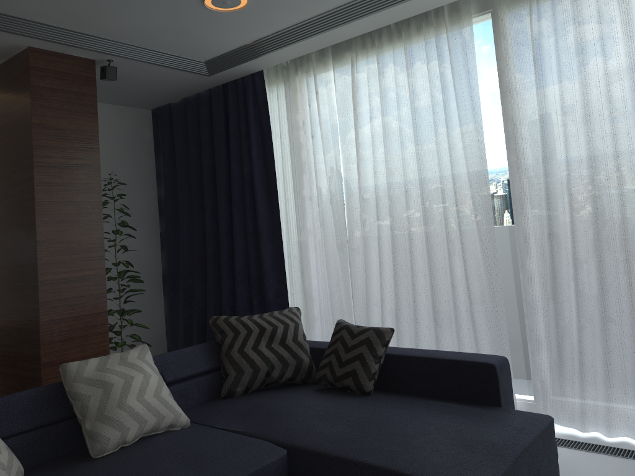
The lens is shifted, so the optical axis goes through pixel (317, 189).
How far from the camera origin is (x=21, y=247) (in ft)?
11.7

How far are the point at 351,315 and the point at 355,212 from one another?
753mm

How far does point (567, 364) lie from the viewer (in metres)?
3.00

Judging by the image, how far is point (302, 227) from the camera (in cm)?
427

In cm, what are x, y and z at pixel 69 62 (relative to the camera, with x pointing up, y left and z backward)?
(87, 169, -374)

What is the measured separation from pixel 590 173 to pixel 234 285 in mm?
2967

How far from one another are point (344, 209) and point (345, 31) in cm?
126

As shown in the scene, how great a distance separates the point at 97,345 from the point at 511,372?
8.71 ft

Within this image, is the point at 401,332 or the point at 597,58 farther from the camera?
the point at 401,332

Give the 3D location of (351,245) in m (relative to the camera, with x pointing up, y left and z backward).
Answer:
(-0.41, -0.25, -3.98)

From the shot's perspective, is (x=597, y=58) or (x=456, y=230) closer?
(x=597, y=58)

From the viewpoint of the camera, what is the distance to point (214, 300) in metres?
4.81

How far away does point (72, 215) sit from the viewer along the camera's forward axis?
3.64 metres

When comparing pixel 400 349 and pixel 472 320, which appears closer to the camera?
pixel 400 349

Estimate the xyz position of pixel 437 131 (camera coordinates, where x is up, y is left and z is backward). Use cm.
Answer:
(37, -78, -355)

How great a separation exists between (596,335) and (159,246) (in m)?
3.87

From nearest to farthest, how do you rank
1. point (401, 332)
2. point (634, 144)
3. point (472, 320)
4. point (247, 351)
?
1. point (634, 144)
2. point (247, 351)
3. point (472, 320)
4. point (401, 332)

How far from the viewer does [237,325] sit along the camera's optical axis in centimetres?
326

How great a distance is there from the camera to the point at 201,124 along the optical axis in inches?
193

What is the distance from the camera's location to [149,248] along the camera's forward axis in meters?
5.25

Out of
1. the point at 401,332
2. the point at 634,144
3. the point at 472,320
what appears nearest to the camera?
the point at 634,144

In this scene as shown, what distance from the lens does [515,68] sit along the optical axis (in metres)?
3.20

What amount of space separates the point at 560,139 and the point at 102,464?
2779 millimetres
